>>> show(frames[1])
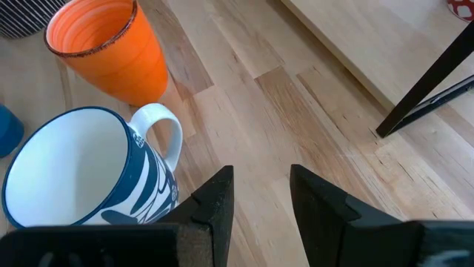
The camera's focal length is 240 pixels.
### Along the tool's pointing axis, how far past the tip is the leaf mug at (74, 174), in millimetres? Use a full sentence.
The axial distance from the jaws to the leaf mug at (74, 174) is 61 mm.

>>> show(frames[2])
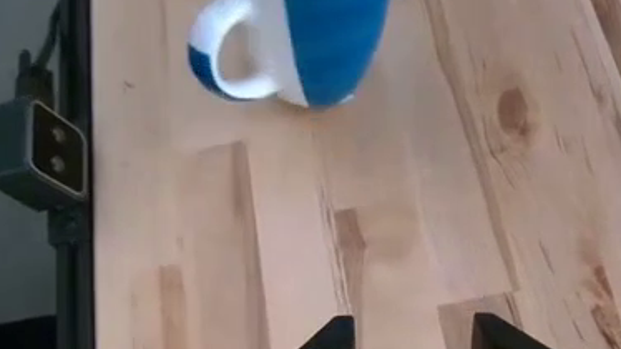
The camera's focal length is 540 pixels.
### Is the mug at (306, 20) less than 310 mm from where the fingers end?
Yes.

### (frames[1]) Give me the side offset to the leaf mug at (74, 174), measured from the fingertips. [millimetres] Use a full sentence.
The off-center distance of the leaf mug at (74, 174) from the gripper centerline is 137 mm to the left.

